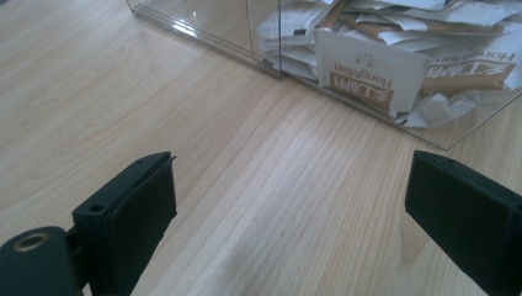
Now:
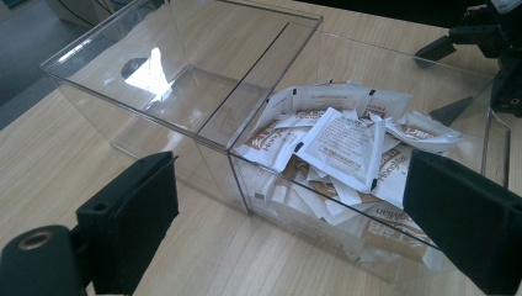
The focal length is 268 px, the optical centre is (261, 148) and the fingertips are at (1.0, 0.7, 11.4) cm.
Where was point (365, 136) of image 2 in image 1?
out of view
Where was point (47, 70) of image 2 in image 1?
out of view
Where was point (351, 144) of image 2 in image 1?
out of view
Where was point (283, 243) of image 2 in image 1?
[314, 111]
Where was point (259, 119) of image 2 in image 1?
out of view
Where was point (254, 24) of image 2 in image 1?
out of view
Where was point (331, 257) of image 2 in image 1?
[371, 123]
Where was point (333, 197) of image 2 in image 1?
[388, 31]
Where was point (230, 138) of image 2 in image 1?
out of view
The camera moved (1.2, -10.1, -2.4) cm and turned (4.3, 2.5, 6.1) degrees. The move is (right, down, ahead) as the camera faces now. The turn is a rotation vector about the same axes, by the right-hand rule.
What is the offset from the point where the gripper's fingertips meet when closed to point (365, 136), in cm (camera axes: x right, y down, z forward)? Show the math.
Match in image 1: out of view, so can't triangulate
Depth by eye ≈ 18.7 cm
Right of the camera = (x - centre x) · depth / focal length = (365 - 261) · 18.7 / 268 = 7.3 cm
Down from the camera = (y - centre y) · depth / focal length = (136 - 148) · 18.7 / 268 = -0.8 cm
Offset = (right, down, depth) - fingertips = (7.3, -0.8, 18.7) - (1.0, 0.7, 11.4) = (6.3, -1.5, 7.3) cm
Would the fingertips close on that exact spot? no
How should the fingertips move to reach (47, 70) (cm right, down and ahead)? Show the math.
Match in image 1: out of view, so can't triangulate
Depth by eye ≈ 21.8 cm
Right of the camera ≈ -17.6 cm
Down from the camera ≈ -6.4 cm
Offset = (right, down, depth) - fingertips = (-17.6, -6.4, 21.8) - (1.0, 0.7, 11.4) = (-18.6, -7.1, 10.4) cm
Would the fingertips close on that exact spot? no
